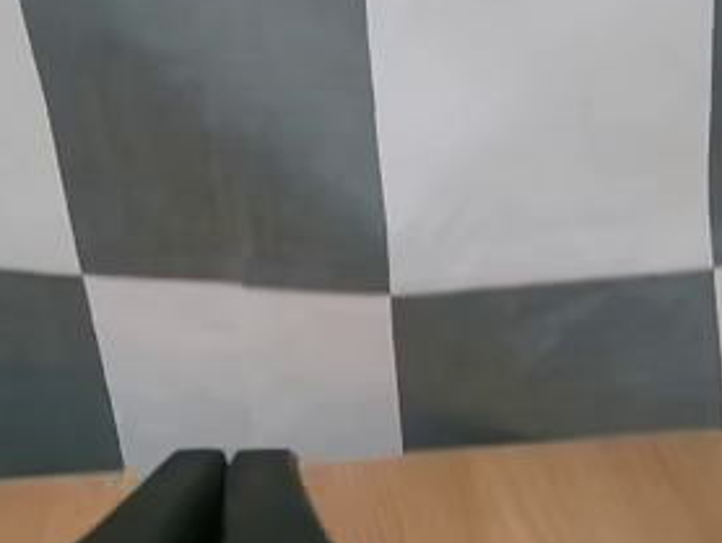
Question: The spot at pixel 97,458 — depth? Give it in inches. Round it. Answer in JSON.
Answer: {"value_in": 22}

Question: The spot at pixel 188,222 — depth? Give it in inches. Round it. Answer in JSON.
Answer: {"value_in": 19}

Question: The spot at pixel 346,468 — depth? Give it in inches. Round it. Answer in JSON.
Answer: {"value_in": 19}

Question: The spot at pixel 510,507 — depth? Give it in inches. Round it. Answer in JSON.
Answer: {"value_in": 18}

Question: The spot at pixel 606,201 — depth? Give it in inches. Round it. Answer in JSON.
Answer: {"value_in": 19}

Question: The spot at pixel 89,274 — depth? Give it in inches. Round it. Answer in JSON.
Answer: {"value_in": 20}

